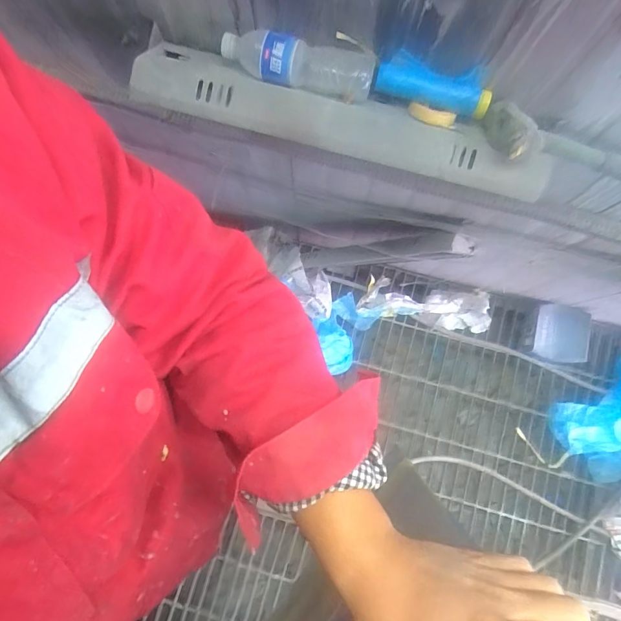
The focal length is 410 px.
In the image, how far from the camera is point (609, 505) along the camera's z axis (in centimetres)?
128.7

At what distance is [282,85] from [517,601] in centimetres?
64.5

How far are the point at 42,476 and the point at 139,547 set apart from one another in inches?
6.38

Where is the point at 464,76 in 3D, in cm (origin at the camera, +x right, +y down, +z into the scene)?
(21.7, -33.0, 58.0)

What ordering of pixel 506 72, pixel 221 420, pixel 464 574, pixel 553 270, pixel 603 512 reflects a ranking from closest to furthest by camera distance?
pixel 464 574 → pixel 221 420 → pixel 506 72 → pixel 553 270 → pixel 603 512

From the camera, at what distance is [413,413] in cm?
165.7

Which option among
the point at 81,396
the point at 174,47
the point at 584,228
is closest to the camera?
the point at 81,396

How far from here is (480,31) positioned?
0.51 metres

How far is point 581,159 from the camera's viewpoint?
0.64 meters

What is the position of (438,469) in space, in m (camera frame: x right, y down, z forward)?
(0.454, 0.564, 1.461)

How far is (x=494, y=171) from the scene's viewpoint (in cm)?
58.2

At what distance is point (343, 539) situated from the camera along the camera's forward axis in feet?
0.91

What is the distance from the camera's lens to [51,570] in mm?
198

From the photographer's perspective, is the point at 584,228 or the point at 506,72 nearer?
the point at 506,72

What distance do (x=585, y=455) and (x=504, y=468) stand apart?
10.44 inches

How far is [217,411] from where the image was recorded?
0.32 m

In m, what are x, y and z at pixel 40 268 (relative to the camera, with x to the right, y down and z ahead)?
(-0.127, -0.020, 0.193)

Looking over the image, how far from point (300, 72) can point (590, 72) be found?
15.35 inches

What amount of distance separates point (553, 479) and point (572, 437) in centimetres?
16.5

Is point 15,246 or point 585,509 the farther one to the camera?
point 585,509

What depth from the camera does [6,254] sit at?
0.603ft

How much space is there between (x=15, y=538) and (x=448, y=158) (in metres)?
0.59
